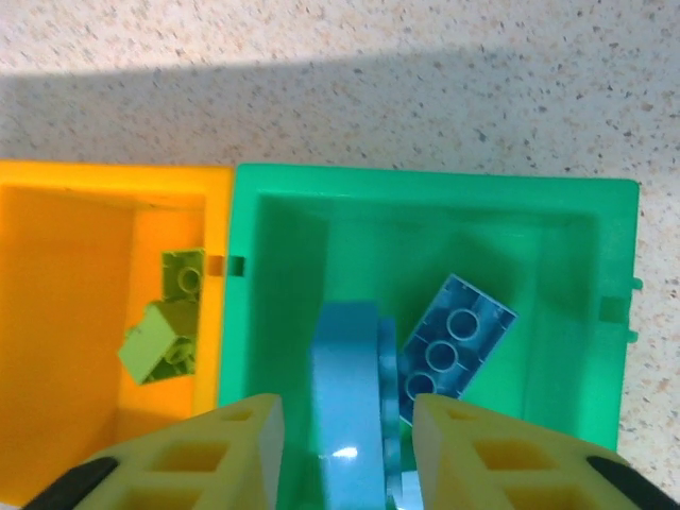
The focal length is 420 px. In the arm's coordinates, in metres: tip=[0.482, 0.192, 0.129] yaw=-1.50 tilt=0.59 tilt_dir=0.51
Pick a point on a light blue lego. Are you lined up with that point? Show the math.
Light blue lego: at (345, 404)
Going straight down, the gripper lands at: (355, 404)
Error right in the image ≈ -0.003 m
Error up in the image ≈ 0.000 m
Image right, in the arm's axes = (cos(yaw), sin(yaw)) = (cos(-1.50), sin(-1.50)) = (0.071, -0.997)
Image up, in the arm's axes = (-sin(yaw), cos(yaw)) = (0.997, 0.071)
Move = error right · image right + error up · image up = -0.003 · (0.071, -0.997) + 0.000 · (0.997, 0.071) = (0.000, 0.003) m
Target = tip + move = (0.482, 0.192) + (0.000, 0.003) = (0.482, 0.195) m
Distance to move = √(0.000² + 0.003²) = 0.003 m
Lined up (within 0.02 m)? 0.003 < 0.02, so yes
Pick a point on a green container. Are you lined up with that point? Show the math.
Green container: at (425, 183)
Going straight down, the gripper lands at: (355, 404)
Error right in the image ≈ 0.015 m
Error up in the image ≈ 0.059 m
Image right, in the arm's axes = (cos(yaw), sin(yaw)) = (cos(-1.50), sin(-1.50)) = (0.071, -0.997)
Image up, in the arm's axes = (-sin(yaw), cos(yaw)) = (0.997, 0.071)
Move = error right · image right + error up · image up = 0.015 · (0.071, -0.997) + 0.059 · (0.997, 0.071) = (0.060, -0.011) m
Target = tip + move = (0.482, 0.192) + (0.060, -0.011) = (0.542, 0.181) m
Distance to move = √(0.060² + (-0.011)²) = 0.061 m
Lined up (within 0.02 m)? 0.061 ≥ 0.02, so no
